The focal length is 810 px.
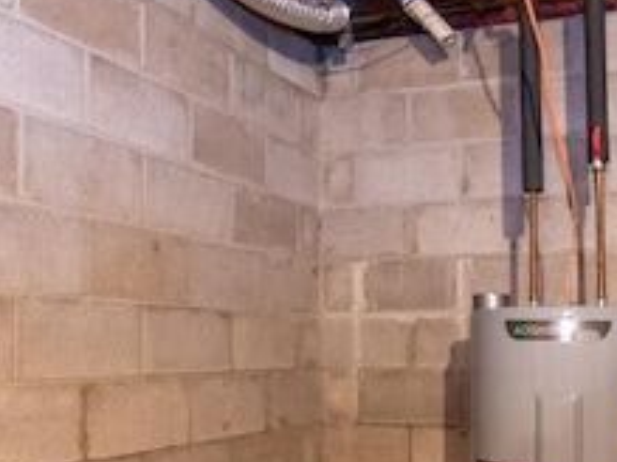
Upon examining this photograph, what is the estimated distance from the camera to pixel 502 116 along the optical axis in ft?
8.24

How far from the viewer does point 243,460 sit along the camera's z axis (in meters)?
2.31

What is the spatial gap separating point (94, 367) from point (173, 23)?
35.5 inches

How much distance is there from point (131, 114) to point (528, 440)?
1.22 meters

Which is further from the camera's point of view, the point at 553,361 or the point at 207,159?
the point at 207,159

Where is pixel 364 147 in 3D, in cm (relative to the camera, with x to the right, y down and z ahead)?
(20, -27, 273)

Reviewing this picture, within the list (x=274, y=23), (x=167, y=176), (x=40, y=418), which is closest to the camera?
(x=40, y=418)

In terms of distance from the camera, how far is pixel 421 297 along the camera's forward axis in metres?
2.56

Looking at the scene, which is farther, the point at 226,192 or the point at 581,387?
the point at 226,192

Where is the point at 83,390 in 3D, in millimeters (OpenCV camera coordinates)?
(-472, 353, 1855)

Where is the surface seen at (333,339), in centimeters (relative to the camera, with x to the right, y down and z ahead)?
(9, 36, 269)

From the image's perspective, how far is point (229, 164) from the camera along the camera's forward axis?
2.39 m

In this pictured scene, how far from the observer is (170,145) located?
2.18 m

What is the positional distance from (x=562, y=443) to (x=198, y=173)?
46.3 inches

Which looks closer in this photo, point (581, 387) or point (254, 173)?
point (581, 387)

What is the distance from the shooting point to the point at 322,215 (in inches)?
109

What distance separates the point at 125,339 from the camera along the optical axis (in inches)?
77.8

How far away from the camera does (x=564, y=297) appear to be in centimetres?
235

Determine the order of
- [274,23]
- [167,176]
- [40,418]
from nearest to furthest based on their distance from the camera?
[40,418] < [167,176] < [274,23]

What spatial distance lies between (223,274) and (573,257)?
1013mm

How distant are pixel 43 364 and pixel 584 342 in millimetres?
1173

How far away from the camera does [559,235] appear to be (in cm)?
238

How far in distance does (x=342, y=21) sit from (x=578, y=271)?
3.43 ft
